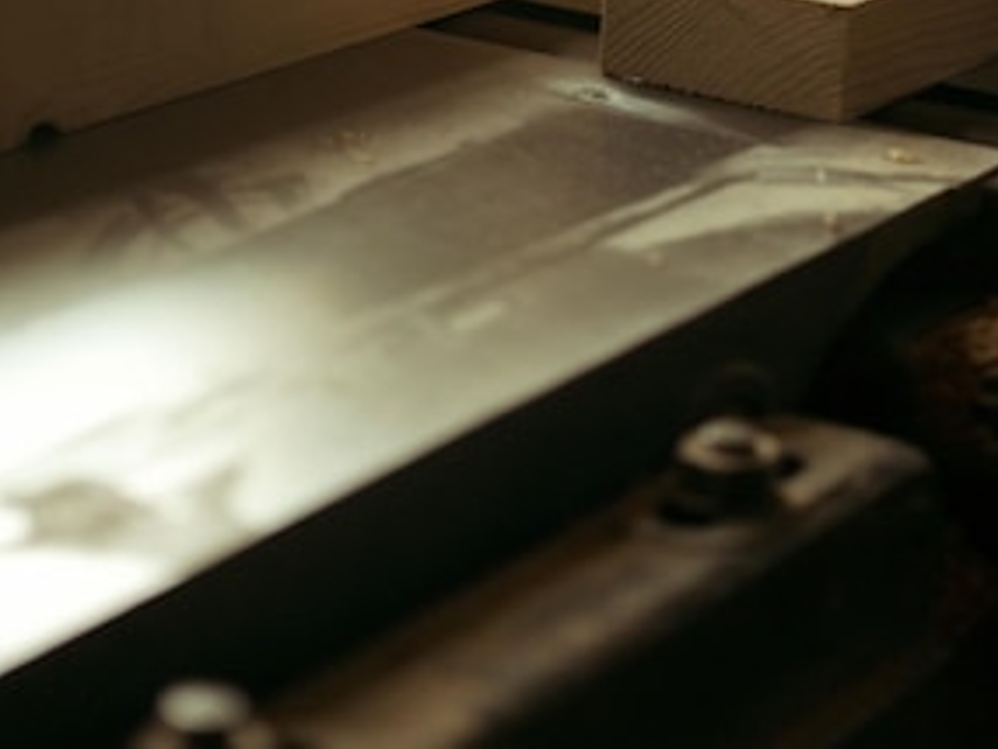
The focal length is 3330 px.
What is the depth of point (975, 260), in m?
1.170
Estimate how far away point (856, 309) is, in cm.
112.3
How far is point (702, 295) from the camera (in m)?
1.053
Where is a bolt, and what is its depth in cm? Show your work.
Pixel: (726, 470)
Edge pixels: (663, 505), (779, 442)
Span in pixels = √((779 - 663)² + (505 - 442)²) = 132 px
Physical span ≈ 4.0 cm
Depth = focal length · physical span / span in pixels = 3330 · 4.0 / 132 = 100.9 cm
